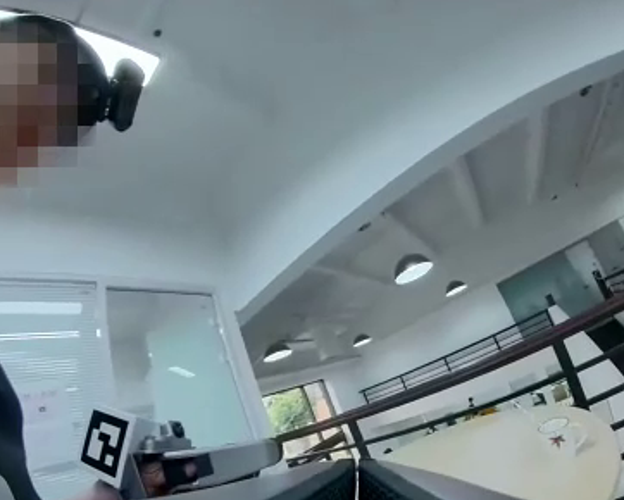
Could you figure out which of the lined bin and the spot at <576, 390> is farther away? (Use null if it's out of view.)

null

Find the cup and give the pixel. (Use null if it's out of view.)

<561, 433>

